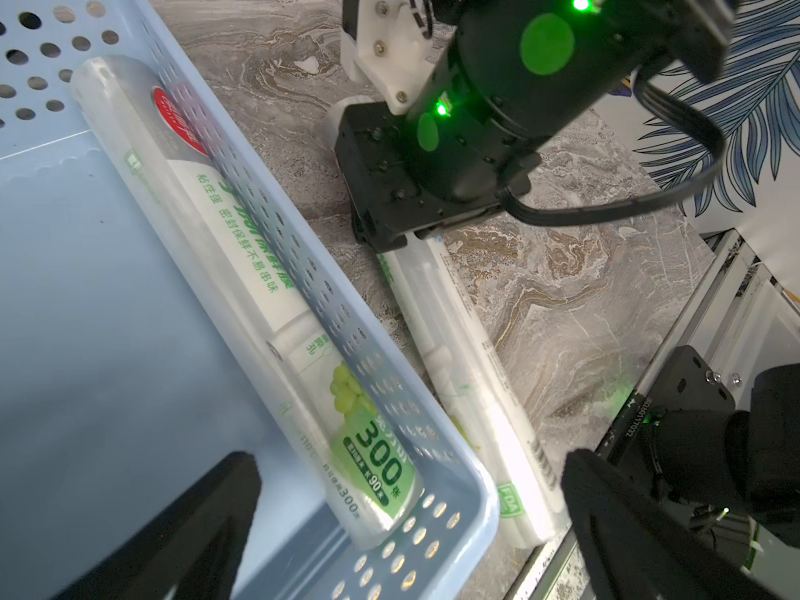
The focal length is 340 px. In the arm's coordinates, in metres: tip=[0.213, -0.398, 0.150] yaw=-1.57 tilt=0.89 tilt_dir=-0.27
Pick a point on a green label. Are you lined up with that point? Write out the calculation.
Green label: pixel (367, 448)
Spot straight below the gripper: (356, 453)
Offset right in the image ≈ 0.006 m
Offset up in the image ≈ 0.002 m
Image right, in the arm's axes = (cos(yaw), sin(yaw)) = (cos(-1.57), sin(-1.57)) = (0.001, -1.000)
Image up, in the arm's axes = (-sin(yaw), cos(yaw)) = (1.000, 0.001)
Move = offset right × image right + offset up × image up = 0.006 × (0.001, -1.000) + 0.002 × (1.000, 0.001) = (0.002, -0.006) m
New position = tip + move = (0.213, -0.398) + (0.002, -0.006) = (0.215, -0.404) m
Length of the move = √(0.002² + (-0.006)²) = 0.006 m
Lined up (within 0.02 m)? 0.006 < 0.02, so yes
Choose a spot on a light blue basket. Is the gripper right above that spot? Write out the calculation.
Light blue basket: pixel (97, 394)
Spot straight below the gripper: (356, 453)
Offset right in the image ≈ -0.137 m
Offset up in the image ≈ 0.027 m
Image right, in the arm's axes = (cos(yaw), sin(yaw)) = (cos(-1.57), sin(-1.57)) = (0.001, -1.000)
Image up, in the arm's axes = (-sin(yaw), cos(yaw)) = (1.000, 0.001)
Move = offset right × image right + offset up × image up = -0.137 × (0.001, -1.000) + 0.027 × (1.000, 0.001) = (0.027, 0.137) m
New position = tip + move = (0.213, -0.398) + (0.027, 0.137) = (0.240, -0.261) m
Length of the move = √(0.027² + 0.137²) = 0.140 m
Lined up (within 0.02 m)? 0.140 ≥ 0.02, so no
